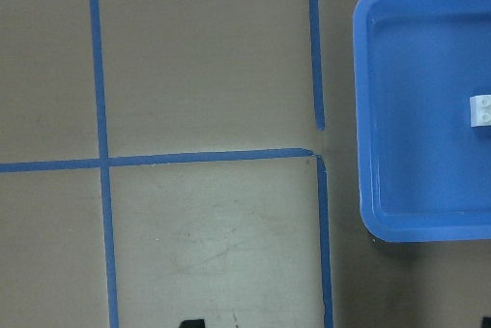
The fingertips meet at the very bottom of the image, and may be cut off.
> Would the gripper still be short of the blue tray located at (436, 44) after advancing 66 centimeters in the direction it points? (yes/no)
no
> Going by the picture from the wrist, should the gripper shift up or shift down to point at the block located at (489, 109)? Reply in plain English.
Move the hand up.
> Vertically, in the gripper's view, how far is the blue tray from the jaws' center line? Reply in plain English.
You need 15.0 centimeters up.
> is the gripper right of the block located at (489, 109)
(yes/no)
no
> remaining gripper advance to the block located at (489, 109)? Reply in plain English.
About 31.7 centimeters.
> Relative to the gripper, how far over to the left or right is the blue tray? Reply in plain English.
About 12.4 centimeters to the right, I think.
